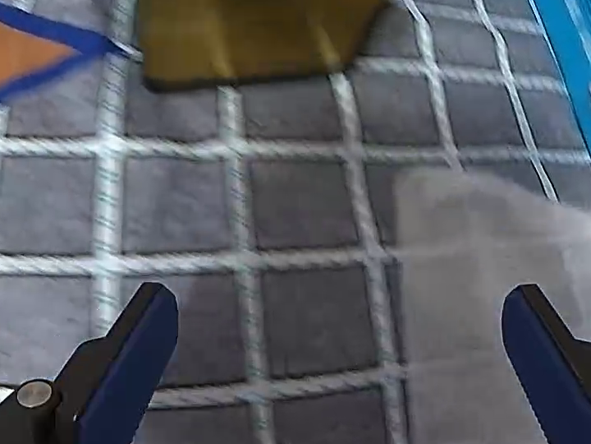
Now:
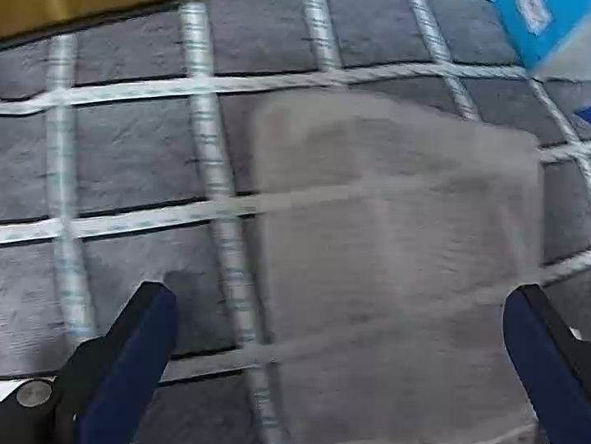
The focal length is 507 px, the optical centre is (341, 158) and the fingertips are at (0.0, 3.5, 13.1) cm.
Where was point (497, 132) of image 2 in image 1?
[569, 209]
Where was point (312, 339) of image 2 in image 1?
[432, 362]
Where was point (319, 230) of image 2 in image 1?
[442, 277]
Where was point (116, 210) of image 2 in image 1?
[288, 249]
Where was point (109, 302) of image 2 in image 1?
[278, 325]
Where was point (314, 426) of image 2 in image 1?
[430, 430]
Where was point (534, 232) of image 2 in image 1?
out of view
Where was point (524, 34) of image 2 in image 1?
out of view
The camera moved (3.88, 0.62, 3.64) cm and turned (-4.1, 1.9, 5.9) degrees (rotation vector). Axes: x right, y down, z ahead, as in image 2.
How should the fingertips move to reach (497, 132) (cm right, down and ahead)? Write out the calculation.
Match in image 1: (569, 209)
Lens distortion: too large to triangulate
Estimated depth ≈ 17.0 cm
Right of the camera ≈ 5.4 cm
Down from the camera ≈ -0.9 cm
From the fingertips = (right, down, depth) - fingertips = (5.4, -0.9, 17.0) - (0.0, 3.5, 13.1) = (5.4, -4.4, 3.9) cm
Would closing now pinch that exact spot? no
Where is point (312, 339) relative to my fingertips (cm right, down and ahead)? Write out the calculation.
Match in image 1: (432, 362)
Lens distortion: too large to triangulate
Estimated depth ≈ 12.4 cm
Right of the camera ≈ -0.7 cm
Down from the camera ≈ 4.6 cm
From the fingertips = (right, down, depth) - fingertips = (-0.7, 4.6, 12.4) - (0.0, 3.5, 13.1) = (-0.7, 1.1, -0.7) cm
Would closing now pinch that exact spot? yes
